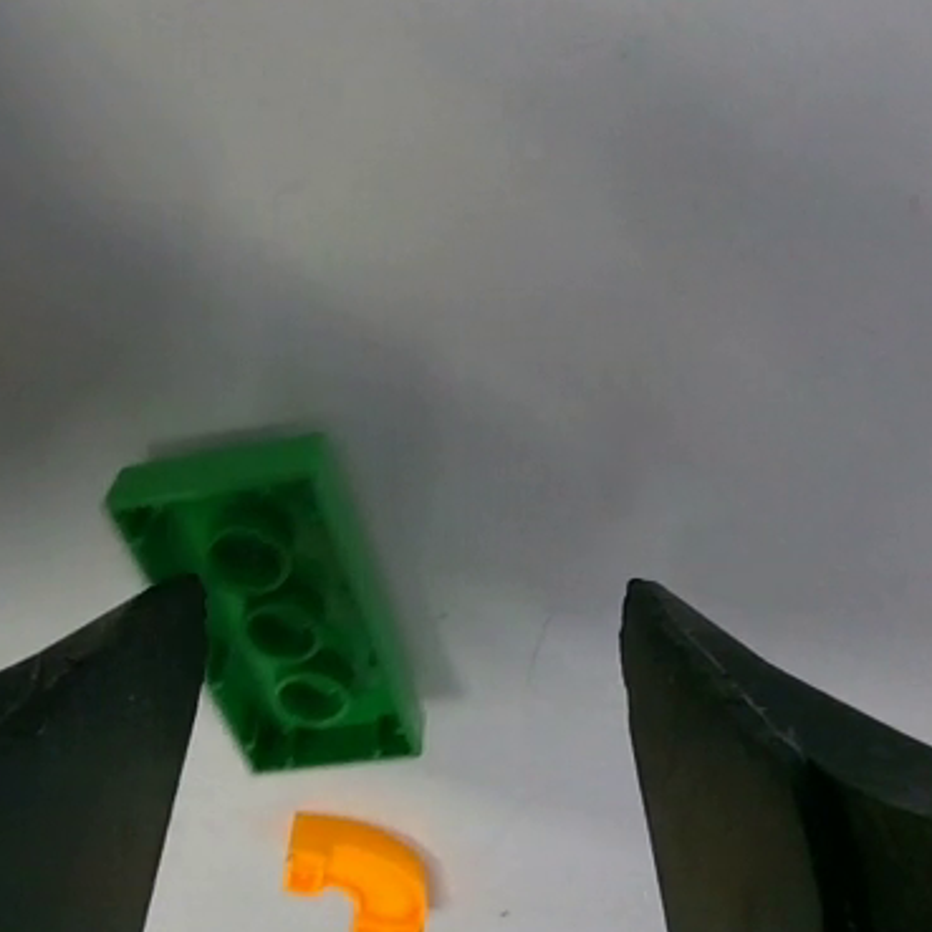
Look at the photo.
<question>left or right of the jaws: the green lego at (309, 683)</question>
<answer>left</answer>
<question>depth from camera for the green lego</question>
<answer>17.0 centimetres</answer>
